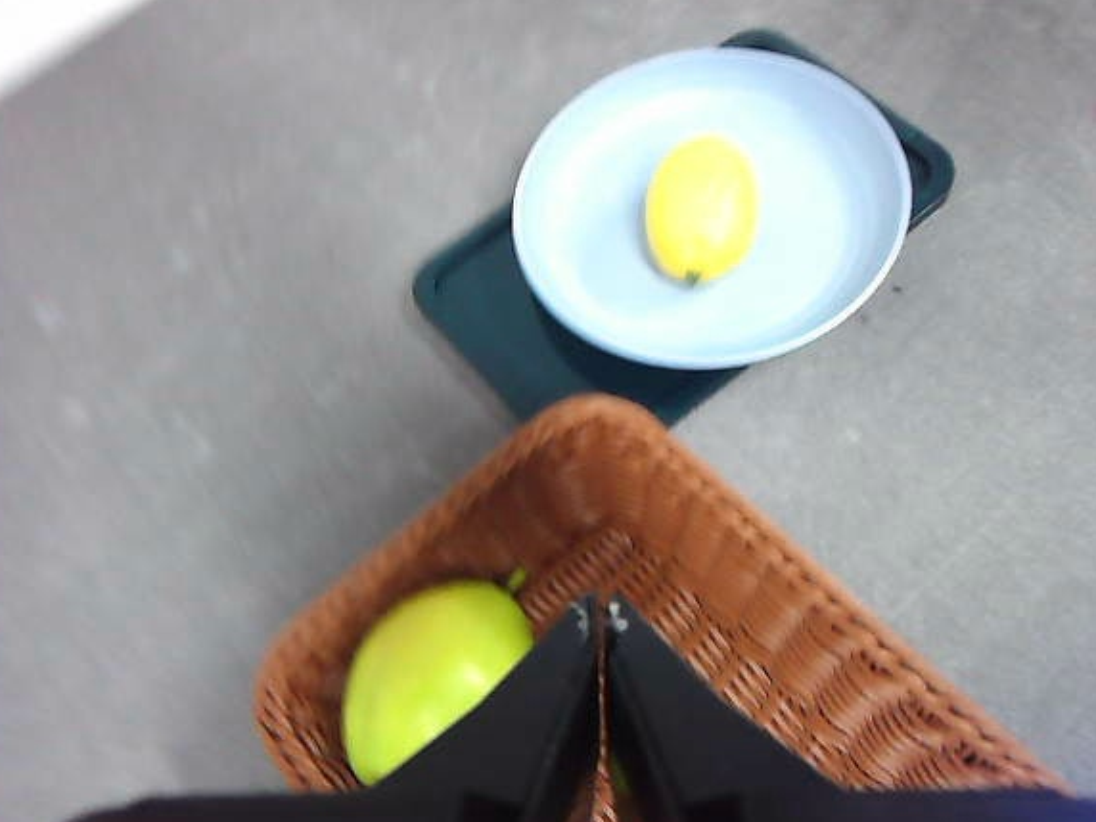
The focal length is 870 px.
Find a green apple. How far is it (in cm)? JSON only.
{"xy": [443, 648], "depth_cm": 31.8}
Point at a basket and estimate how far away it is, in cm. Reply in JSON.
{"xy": [593, 501], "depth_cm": 40.0}
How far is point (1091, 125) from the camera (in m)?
0.476
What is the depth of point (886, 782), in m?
0.340
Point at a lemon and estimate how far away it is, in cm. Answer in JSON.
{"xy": [704, 188], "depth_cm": 42.8}
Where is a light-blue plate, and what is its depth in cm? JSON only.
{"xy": [822, 150], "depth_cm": 47.8}
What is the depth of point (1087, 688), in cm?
36.1
